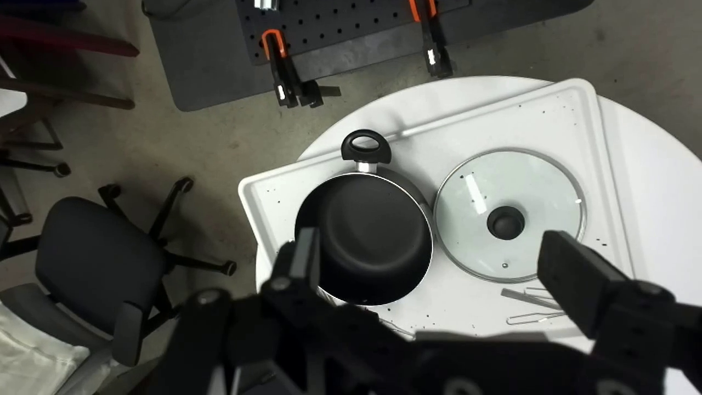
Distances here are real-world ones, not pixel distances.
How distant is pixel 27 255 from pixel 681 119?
3141 millimetres

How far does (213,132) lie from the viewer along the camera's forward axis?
179.7 centimetres

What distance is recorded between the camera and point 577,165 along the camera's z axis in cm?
65.3

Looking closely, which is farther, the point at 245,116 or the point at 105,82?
the point at 105,82

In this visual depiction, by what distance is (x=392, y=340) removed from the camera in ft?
0.287

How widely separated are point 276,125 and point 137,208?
3.062 ft

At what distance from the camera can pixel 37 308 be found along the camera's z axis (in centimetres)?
156.4

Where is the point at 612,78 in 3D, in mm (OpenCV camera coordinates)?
(811, -378, 1255)

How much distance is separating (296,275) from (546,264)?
0.099 meters

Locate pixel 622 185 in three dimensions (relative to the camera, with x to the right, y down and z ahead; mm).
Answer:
(435, -23, 647)

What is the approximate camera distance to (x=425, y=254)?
0.749 metres

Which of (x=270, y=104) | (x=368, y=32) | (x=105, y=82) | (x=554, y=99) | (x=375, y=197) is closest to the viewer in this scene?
(x=368, y=32)

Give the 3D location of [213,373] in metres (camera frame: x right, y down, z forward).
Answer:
(-0.029, 0.036, 0.083)

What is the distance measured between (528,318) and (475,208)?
24.3cm

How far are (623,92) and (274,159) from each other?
1.292 metres

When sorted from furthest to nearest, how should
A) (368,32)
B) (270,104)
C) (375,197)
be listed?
1. (270,104)
2. (375,197)
3. (368,32)

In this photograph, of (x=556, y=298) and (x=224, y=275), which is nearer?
(x=556, y=298)

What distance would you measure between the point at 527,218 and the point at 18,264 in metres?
2.836

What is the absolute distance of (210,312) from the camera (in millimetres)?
101

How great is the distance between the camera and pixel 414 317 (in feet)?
2.758

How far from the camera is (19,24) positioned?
1.352m

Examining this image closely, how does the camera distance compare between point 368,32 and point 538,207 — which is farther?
point 538,207

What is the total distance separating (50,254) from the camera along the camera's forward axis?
61.75 inches
